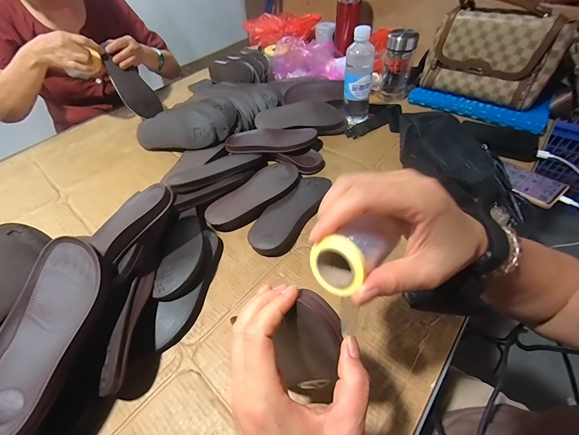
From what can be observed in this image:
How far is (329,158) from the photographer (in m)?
0.61

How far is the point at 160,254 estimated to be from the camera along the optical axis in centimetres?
43.0

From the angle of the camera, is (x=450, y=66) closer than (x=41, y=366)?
No

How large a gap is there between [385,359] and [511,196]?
0.34 m

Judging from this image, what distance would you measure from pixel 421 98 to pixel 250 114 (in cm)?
46.0

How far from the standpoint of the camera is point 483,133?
1.878 ft

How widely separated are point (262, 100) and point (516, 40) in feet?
1.89

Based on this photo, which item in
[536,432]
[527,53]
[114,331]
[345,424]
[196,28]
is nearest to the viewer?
[345,424]

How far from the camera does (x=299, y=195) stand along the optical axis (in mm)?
510

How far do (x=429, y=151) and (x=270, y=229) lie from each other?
0.31 metres

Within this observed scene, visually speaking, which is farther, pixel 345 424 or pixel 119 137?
pixel 119 137

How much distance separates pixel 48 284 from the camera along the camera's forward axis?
1.054 feet

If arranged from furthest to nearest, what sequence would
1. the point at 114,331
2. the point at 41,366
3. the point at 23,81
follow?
the point at 23,81 > the point at 114,331 > the point at 41,366

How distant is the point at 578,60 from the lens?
0.61 m

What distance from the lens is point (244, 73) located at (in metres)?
0.80

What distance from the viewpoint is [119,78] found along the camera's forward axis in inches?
28.00

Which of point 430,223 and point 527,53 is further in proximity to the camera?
point 527,53

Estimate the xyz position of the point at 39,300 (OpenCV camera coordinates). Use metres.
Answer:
(-0.288, 0.095, 0.311)

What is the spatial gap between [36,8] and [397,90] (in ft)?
3.33

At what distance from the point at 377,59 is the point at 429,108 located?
0.20 metres

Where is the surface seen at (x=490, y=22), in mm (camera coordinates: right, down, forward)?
(436, -424, 589)

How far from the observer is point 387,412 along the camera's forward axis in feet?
1.01

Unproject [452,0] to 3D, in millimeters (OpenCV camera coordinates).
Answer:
(412, -550, 686)
